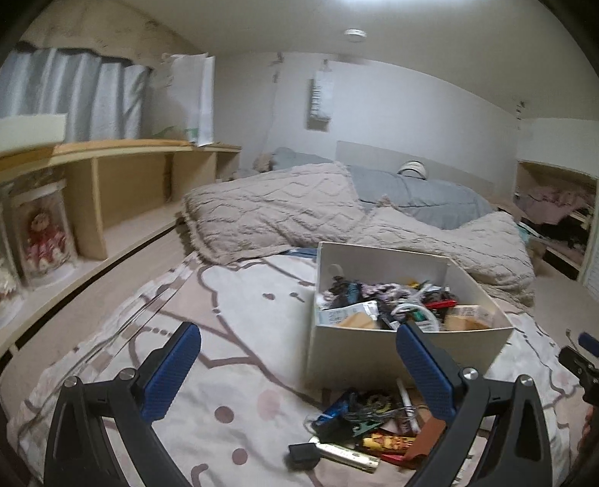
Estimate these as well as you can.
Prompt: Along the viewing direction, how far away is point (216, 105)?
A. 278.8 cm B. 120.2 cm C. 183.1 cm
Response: B. 120.2 cm

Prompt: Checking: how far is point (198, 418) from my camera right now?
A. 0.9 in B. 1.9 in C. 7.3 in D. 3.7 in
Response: C. 7.3 in

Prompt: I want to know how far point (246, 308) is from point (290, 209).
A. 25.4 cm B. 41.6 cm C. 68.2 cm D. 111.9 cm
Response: B. 41.6 cm

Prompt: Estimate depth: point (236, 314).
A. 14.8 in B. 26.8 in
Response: A. 14.8 in

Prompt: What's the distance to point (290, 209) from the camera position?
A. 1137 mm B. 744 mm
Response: B. 744 mm

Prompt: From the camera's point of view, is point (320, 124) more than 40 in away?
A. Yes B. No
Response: A. Yes

